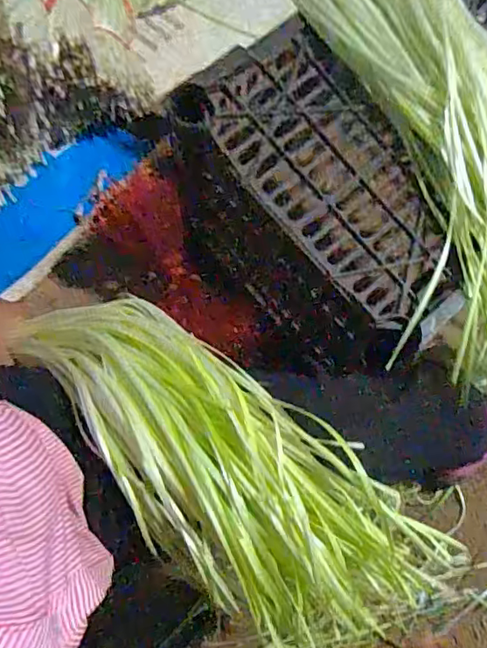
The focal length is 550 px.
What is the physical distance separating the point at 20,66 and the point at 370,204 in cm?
41.6

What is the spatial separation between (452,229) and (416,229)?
0.116 ft

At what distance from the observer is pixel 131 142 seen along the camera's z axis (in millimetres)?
868

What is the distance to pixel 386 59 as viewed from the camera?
57.7cm

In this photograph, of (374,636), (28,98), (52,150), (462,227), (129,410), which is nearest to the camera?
(129,410)

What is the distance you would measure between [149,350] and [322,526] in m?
0.198

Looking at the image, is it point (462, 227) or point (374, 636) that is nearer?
point (462, 227)

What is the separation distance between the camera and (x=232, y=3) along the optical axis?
930 mm

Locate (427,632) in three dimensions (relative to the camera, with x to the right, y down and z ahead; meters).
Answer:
(0.245, 0.411, 0.652)

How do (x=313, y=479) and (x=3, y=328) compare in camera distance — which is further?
(x=3, y=328)

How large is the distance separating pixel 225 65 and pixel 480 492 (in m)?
0.610

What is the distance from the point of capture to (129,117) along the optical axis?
2.794ft

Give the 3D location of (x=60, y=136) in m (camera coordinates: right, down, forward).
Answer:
(-0.244, -0.244, 0.841)

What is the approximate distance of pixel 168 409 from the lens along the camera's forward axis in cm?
43.4

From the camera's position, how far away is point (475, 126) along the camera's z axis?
54.7 cm

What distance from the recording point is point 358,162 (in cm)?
57.5

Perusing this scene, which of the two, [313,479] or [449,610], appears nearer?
[313,479]

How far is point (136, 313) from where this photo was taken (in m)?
0.496

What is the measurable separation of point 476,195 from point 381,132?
11.2cm

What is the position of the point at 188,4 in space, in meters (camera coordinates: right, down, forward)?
(-0.074, -0.460, 0.932)

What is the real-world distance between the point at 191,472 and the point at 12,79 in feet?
1.711

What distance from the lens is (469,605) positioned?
0.670 metres

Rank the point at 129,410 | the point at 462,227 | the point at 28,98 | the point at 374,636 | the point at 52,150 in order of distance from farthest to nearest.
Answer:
1. the point at 52,150
2. the point at 28,98
3. the point at 374,636
4. the point at 462,227
5. the point at 129,410
